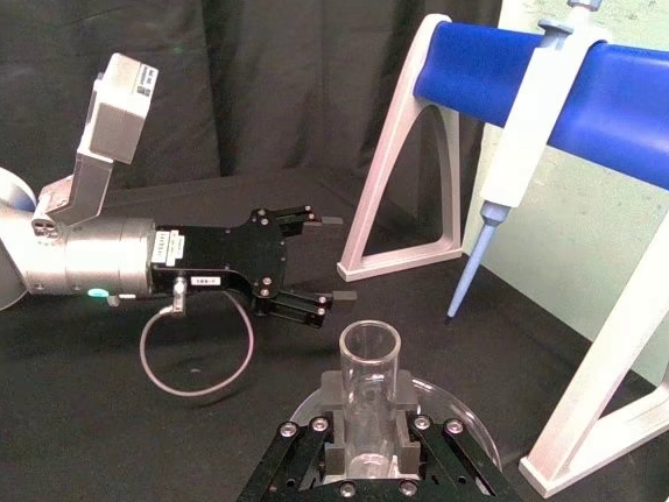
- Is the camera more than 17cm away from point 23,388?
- yes
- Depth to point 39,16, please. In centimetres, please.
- 55.5cm
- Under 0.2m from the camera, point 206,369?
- no
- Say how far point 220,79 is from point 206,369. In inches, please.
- 18.7in
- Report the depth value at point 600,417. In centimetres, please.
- 37.4cm
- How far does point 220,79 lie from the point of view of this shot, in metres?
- 0.691m
